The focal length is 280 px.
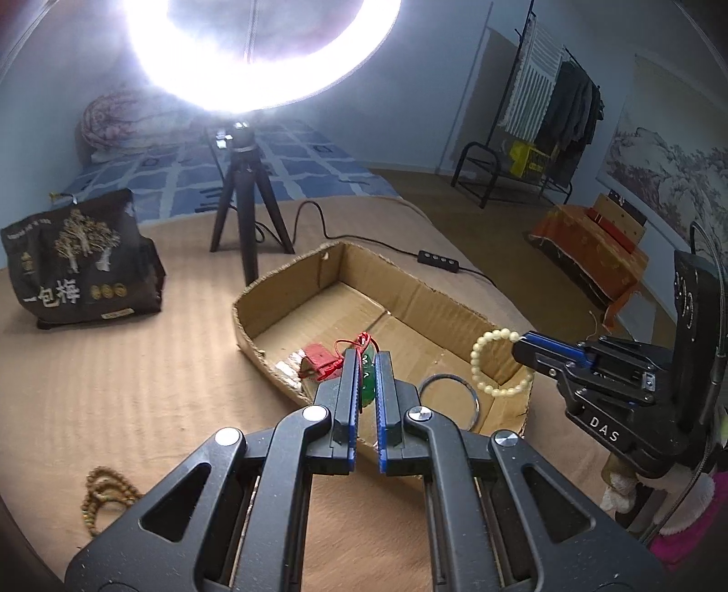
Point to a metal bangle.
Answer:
(448,396)

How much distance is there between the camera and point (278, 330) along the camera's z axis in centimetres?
28.3

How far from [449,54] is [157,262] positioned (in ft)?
6.554

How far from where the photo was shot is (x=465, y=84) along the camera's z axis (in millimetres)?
1526

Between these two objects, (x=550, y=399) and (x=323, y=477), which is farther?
(x=550, y=399)

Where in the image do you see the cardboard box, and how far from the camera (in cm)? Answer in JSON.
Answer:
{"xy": [282, 292], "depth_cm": 27.9}

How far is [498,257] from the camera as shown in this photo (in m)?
1.242

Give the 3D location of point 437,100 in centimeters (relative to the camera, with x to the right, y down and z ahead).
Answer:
(49.3, -127.8, 156.2)

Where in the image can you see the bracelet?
(496, 364)

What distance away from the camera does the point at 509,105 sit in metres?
1.325

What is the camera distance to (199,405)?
20.4 cm

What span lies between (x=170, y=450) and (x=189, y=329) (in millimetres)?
134

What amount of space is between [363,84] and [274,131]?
729 mm

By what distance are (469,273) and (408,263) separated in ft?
0.366

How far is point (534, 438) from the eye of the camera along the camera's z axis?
24.1 cm

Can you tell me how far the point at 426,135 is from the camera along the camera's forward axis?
1743 mm

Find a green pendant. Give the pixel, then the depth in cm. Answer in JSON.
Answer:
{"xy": [367, 383], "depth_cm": 11.3}

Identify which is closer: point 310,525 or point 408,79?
point 310,525

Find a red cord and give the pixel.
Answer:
(353, 343)

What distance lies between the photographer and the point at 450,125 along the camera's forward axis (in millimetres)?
1749

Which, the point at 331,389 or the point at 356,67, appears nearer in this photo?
the point at 331,389

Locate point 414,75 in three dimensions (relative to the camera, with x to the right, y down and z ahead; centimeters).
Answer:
(31.0, -133.0, 137.5)
